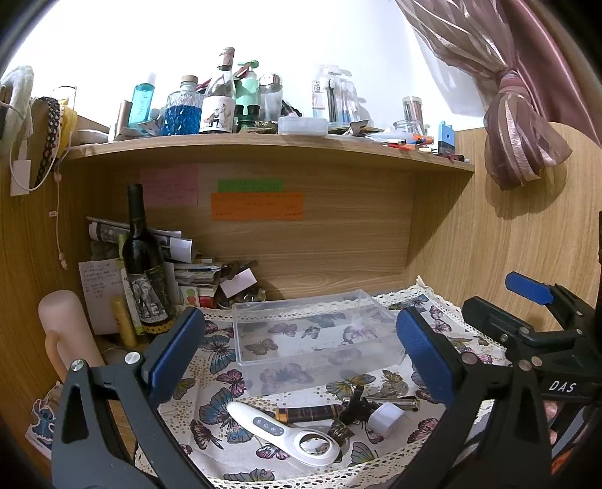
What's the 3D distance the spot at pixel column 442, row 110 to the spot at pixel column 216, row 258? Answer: 70.0 cm
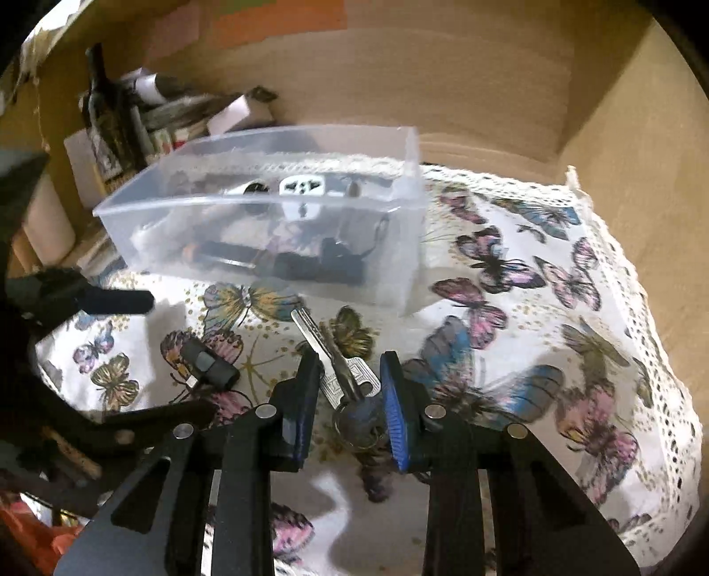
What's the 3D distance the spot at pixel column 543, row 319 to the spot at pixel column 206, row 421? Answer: 20.5 cm
